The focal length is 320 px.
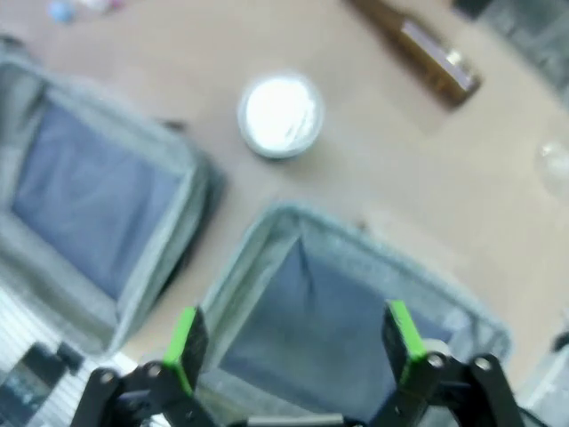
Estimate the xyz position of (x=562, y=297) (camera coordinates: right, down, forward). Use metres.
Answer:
(0.375, 0.105, 0.315)

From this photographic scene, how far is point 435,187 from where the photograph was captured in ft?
1.06

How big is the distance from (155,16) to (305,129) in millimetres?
297

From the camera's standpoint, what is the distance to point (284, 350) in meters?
0.32

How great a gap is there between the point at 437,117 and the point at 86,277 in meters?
0.44

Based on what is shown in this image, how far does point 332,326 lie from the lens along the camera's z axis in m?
0.32

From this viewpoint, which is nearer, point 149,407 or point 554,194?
point 149,407

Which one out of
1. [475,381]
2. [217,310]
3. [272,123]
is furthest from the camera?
[217,310]

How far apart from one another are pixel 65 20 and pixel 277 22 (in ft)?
1.07

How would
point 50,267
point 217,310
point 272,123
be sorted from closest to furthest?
point 272,123 → point 217,310 → point 50,267

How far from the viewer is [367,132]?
0.33m

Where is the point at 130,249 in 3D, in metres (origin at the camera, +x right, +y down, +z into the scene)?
(-0.168, 0.032, 0.324)

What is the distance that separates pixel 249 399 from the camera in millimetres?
311

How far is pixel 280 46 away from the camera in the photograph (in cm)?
33.0

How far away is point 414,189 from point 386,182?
0.03 metres

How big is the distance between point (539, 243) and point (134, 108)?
515mm

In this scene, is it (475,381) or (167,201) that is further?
(167,201)

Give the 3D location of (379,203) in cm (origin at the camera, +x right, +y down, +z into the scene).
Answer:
(9.7, -1.7, 32.5)

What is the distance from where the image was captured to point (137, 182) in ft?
1.06

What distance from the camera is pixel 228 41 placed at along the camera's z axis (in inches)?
13.04

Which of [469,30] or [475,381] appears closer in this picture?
[475,381]

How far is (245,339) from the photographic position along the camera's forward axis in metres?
0.32

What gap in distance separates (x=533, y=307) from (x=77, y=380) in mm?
744
